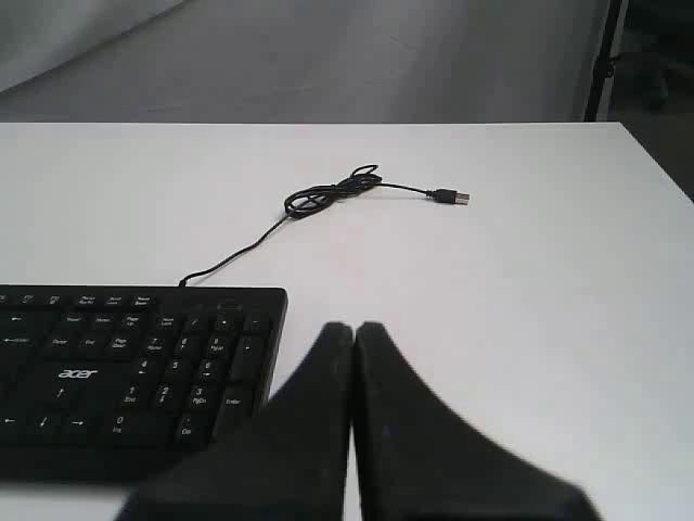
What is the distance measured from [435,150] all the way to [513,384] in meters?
0.336

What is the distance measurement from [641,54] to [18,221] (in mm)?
3053

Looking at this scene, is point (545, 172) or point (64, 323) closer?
point (64, 323)

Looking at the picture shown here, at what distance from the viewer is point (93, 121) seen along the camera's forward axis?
3.911 feet

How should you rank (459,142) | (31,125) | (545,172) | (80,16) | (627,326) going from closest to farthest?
(627,326) → (545,172) → (459,142) → (31,125) → (80,16)

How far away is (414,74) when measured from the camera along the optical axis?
1.082 m

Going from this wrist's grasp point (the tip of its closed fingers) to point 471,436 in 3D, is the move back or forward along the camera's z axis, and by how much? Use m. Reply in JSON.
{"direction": "back", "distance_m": 0.049}

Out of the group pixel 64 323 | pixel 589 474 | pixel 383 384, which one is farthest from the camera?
pixel 64 323

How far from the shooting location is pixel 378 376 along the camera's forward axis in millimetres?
90

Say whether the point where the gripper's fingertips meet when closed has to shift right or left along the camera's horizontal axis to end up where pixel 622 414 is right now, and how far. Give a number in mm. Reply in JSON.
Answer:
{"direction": "right", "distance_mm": 156}

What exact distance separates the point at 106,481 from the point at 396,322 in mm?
196

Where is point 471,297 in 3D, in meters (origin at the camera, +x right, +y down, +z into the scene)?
(0.092, 0.044, 0.393)

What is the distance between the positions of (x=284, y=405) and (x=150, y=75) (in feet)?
3.877

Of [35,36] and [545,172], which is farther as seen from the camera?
[35,36]

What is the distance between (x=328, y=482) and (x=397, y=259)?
379mm

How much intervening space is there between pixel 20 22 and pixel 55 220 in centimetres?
81.1

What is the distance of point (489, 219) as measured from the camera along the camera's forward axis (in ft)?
1.574

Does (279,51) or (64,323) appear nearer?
(64,323)

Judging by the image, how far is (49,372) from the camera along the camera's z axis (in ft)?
0.988

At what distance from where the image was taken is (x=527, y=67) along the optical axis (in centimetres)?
106.2

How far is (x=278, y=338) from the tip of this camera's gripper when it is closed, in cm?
22.1

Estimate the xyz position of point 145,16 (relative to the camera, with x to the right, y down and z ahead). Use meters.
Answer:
(-0.395, -0.435, 1.062)

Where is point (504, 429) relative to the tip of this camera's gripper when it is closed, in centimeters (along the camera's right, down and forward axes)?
(8.7, 7.3, 18.0)

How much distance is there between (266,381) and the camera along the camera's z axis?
0.299 meters

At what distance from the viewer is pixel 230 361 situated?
0.306 metres

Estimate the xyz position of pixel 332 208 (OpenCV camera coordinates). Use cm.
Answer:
(-1.3, -2.7, 50.1)

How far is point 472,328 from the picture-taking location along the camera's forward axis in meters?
0.367
